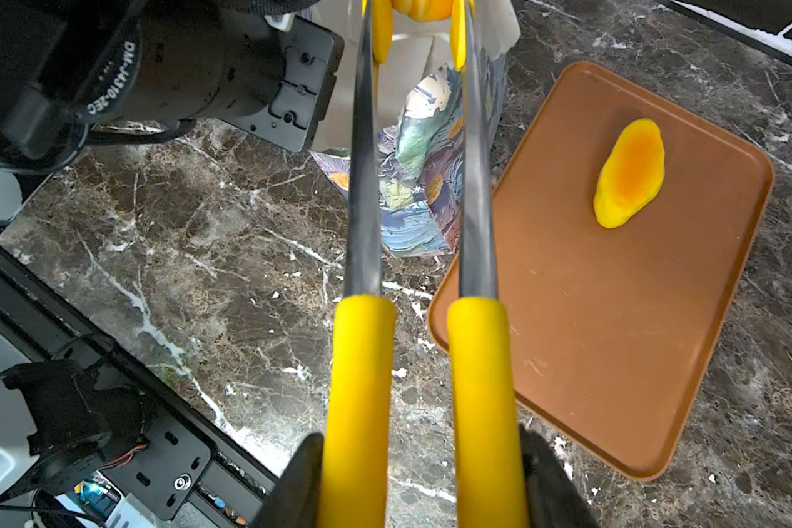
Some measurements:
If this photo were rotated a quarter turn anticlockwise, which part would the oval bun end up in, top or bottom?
Top.
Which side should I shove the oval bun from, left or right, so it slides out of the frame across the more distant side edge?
Right.
